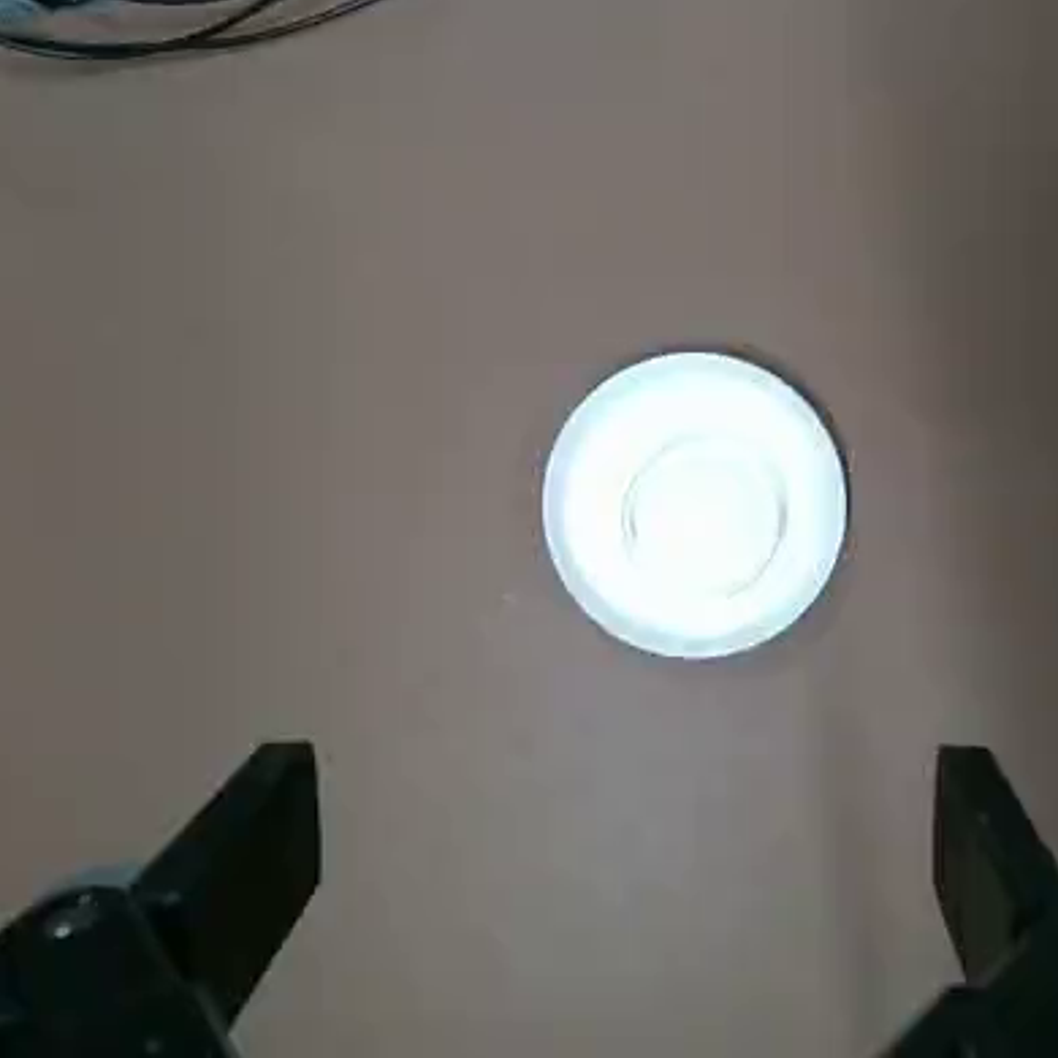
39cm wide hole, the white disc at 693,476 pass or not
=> Yes
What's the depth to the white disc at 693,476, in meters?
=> Depth: 0.657m.
